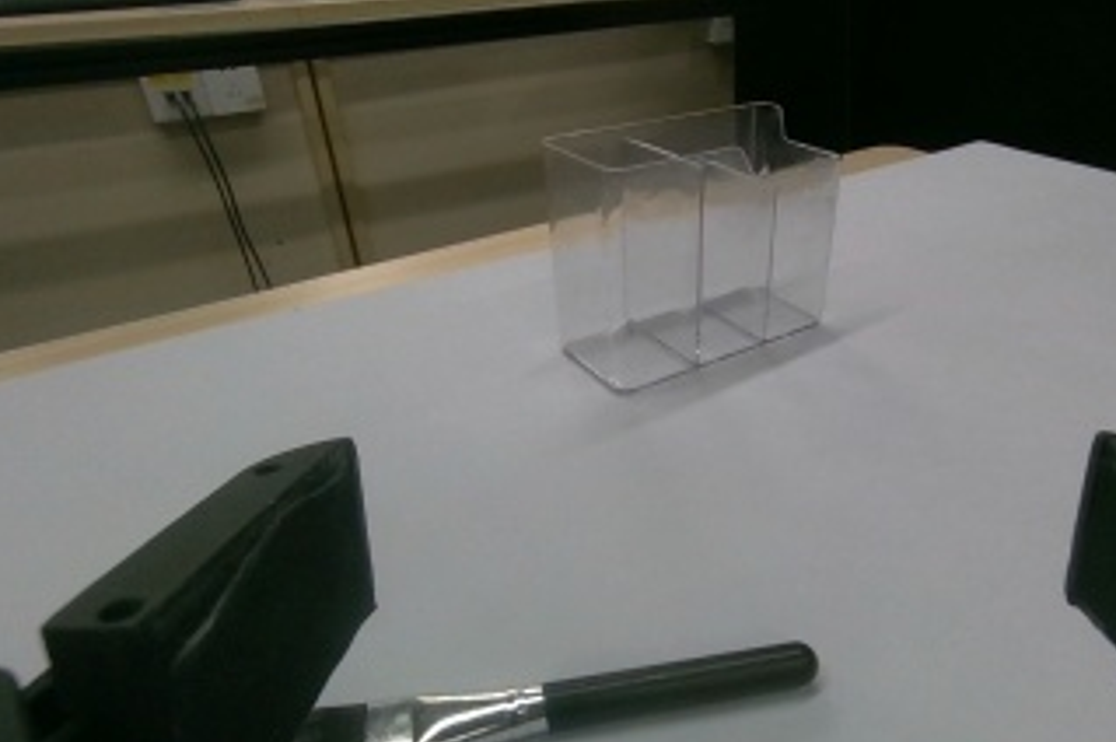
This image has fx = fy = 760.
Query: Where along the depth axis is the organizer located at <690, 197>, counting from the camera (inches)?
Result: 12.1 in
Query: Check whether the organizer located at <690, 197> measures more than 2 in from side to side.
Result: yes
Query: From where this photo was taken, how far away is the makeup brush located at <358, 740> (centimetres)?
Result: 19.2 cm
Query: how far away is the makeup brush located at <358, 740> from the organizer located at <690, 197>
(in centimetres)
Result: 22.5 cm
